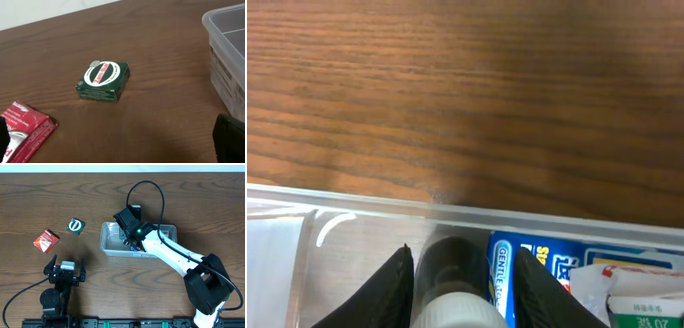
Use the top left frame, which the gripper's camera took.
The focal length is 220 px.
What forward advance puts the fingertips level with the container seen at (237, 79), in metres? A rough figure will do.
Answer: 0.09
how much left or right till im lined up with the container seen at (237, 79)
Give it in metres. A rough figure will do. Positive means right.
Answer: 0.12
